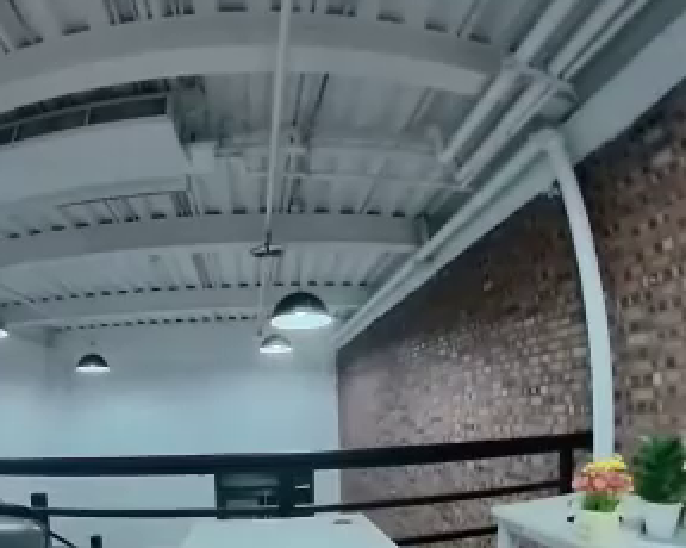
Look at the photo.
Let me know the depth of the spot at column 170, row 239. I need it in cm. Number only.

315

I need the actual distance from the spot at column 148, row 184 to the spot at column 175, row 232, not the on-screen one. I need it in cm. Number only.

92

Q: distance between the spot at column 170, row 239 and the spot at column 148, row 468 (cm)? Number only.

246

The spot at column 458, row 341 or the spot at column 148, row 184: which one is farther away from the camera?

spot at column 458, row 341

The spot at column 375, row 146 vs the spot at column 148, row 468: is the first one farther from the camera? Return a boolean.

True

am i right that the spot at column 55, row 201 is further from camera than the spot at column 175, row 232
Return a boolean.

False

